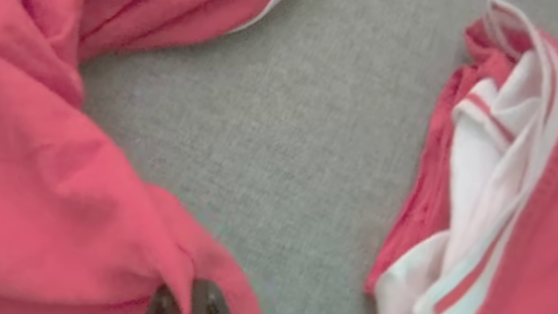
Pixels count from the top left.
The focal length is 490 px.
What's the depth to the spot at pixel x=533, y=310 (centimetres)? approximately 16.0 centimetres
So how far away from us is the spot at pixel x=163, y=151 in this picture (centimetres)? approximately 18.0 centimetres
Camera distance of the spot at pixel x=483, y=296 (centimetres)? approximately 14.8 centimetres
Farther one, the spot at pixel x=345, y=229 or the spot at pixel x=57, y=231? the spot at pixel x=345, y=229
